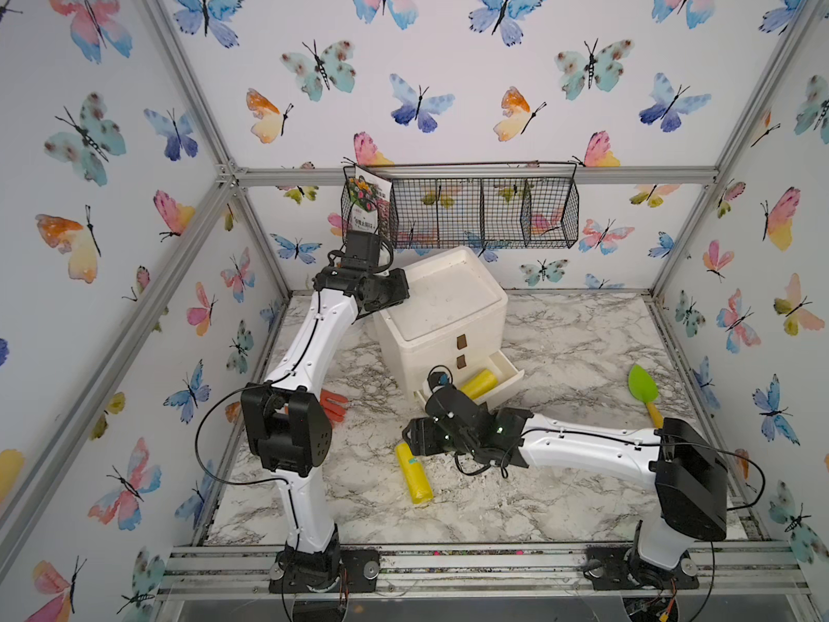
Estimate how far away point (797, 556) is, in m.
0.765
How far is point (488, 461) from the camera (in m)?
0.584
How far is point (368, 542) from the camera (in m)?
0.790
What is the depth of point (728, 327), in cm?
94.7
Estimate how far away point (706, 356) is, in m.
1.045
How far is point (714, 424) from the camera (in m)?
1.004
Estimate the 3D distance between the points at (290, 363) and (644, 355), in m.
0.938
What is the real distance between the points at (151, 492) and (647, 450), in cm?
85.5
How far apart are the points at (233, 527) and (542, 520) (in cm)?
64.1
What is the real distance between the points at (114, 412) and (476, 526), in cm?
69.1
